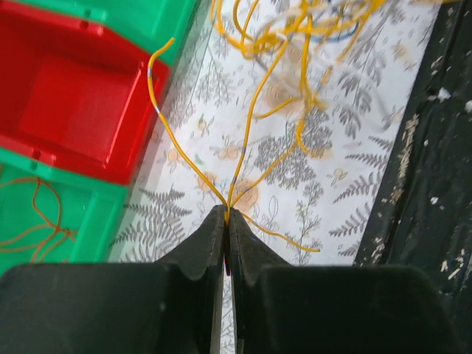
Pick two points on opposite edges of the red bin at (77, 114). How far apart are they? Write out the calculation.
Actual span ≈ 12.1 cm
Opposite edges: (50, 164), (88, 21)
Span in pixels = √((88 - 50)² + (164 - 21)²) = 148 px
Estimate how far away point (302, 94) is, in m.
0.279
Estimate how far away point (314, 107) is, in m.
0.276
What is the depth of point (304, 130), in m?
0.276
